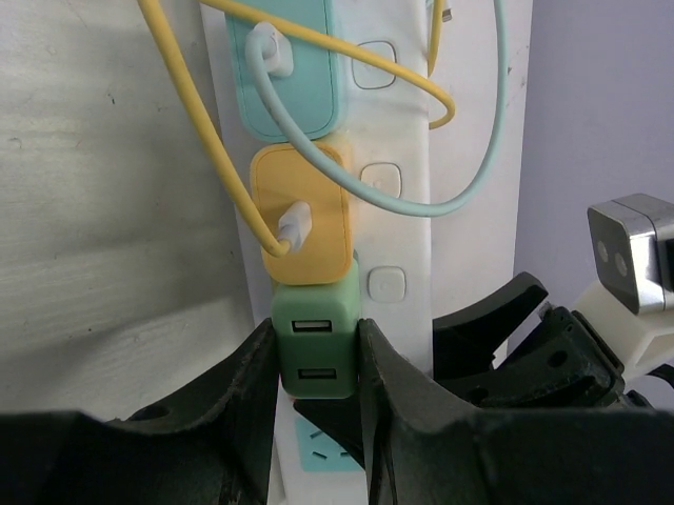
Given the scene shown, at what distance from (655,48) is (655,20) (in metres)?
0.030

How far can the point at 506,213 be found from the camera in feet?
1.663

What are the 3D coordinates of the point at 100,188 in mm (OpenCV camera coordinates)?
(-83, -23, 138)

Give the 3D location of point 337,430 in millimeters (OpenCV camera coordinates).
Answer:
(-3, 78, 182)

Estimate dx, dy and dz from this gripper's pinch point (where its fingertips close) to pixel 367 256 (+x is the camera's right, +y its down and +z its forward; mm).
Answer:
(17, -24, 9)

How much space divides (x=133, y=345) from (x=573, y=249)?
57.4cm

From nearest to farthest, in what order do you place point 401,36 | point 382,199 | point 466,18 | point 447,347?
1. point 382,199
2. point 401,36
3. point 447,347
4. point 466,18

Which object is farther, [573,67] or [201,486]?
[573,67]

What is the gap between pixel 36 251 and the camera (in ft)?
0.414

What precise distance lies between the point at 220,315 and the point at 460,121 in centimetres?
27.9

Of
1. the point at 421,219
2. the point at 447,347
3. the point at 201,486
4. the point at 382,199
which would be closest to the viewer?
the point at 201,486

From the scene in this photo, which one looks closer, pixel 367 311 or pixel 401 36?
pixel 401 36

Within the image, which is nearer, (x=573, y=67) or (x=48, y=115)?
(x=48, y=115)

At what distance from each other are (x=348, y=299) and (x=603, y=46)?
0.556 m

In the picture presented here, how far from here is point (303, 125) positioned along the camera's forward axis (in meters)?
0.117

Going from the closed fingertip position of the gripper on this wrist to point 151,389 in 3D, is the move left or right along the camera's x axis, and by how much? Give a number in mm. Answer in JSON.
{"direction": "left", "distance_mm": 69}

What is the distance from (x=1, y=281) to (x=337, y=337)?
101mm

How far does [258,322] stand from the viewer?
0.185m

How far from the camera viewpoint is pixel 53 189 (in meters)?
0.128

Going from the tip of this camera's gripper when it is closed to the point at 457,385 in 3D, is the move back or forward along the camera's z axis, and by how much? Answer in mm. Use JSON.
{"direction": "forward", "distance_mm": 23}

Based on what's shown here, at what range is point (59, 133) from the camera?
0.127 metres

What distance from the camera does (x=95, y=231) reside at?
139 mm

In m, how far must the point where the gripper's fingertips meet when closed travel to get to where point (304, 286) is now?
0.025

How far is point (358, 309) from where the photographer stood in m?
0.140

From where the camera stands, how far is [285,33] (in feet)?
0.358

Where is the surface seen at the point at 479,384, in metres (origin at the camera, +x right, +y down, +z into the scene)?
(0.055, 0.052, 0.166)

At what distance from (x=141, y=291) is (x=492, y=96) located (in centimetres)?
38.9
